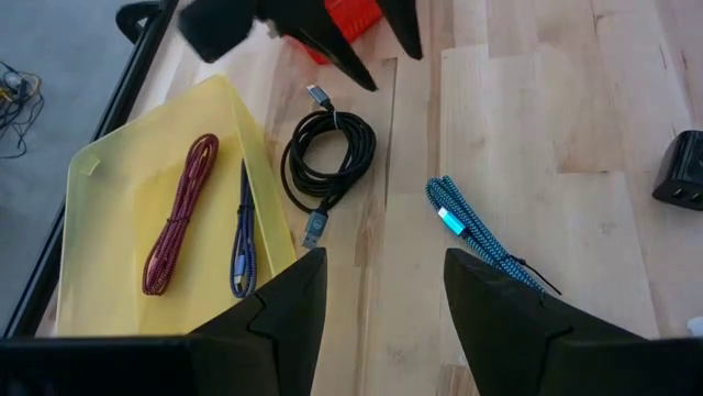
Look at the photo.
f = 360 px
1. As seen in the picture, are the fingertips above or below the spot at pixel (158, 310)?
Above.
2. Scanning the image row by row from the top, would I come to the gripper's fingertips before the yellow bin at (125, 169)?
No.
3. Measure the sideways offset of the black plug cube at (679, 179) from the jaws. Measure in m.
0.188 meters right.
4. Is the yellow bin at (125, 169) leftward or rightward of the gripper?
Left.
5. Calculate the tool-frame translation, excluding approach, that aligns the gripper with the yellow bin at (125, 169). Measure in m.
0.265 meters left, 0.046 meters down.
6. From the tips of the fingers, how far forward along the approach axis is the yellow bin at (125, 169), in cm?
28.2 centimeters.
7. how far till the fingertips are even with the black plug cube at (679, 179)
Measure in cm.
11.1 centimeters.
